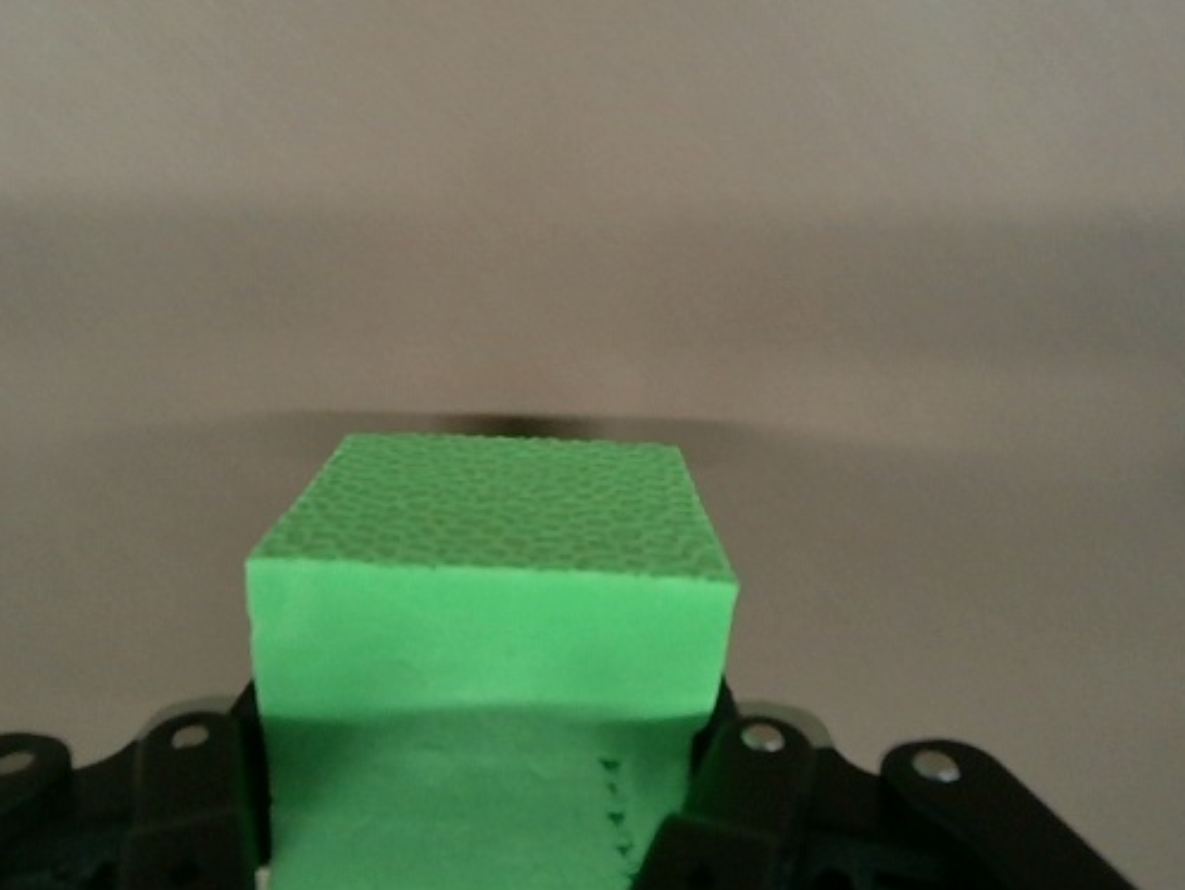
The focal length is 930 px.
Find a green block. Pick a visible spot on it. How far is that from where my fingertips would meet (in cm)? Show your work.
Where the fingertips would meet: pixel (499, 685), depth: about 16.4 cm
Green block: pixel (488, 617), depth: about 11.3 cm
Forward = object depth - fingertip depth = 11.3 - 16.4 = -5.1 cm
Right of the fingertips: about 0.2 cm
Down from the fingertips: about -2.8 cm
Distance = sqrt(forward^2 + right^2 + down^2) = sqrt((-5.1)^2 + 0.2^2 + (-2.8)^2) = 5.8 cm
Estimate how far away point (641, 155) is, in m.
0.19
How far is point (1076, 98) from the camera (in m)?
0.19
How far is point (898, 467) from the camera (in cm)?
20.5
